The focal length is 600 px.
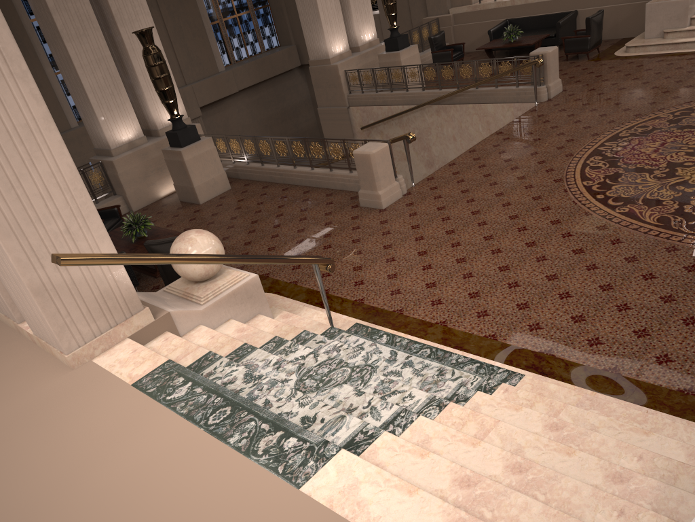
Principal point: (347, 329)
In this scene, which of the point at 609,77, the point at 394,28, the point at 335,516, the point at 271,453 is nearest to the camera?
the point at 335,516

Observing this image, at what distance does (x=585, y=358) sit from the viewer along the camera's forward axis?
4830 mm

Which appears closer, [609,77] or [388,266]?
[388,266]

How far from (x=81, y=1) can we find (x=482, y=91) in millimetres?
7301

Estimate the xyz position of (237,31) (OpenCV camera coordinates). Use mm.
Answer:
(-3709, -10011, 20108)

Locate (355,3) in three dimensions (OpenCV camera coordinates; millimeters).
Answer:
(183, -7643, 14011)

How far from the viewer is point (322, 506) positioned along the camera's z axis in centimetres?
290

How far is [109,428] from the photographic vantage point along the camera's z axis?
3.84m

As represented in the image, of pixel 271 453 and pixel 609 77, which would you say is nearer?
pixel 271 453

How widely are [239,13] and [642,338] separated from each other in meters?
19.4

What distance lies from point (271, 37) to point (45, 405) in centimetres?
2005

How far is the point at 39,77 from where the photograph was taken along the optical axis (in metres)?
15.7

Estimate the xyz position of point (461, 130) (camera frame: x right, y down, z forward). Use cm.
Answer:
(237, -412, 1241)

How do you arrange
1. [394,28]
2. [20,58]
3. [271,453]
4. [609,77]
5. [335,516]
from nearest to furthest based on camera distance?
[335,516], [271,453], [20,58], [609,77], [394,28]

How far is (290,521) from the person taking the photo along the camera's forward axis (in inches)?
113

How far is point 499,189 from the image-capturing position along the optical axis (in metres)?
8.06

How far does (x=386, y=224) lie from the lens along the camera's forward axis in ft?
26.1

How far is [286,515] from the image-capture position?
2.90 metres

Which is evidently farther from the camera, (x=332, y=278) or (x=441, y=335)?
(x=332, y=278)

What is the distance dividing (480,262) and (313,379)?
306 cm

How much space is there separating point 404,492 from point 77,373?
9.49 ft

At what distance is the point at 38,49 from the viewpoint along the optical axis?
51.0 ft

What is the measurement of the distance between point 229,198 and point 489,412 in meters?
7.72
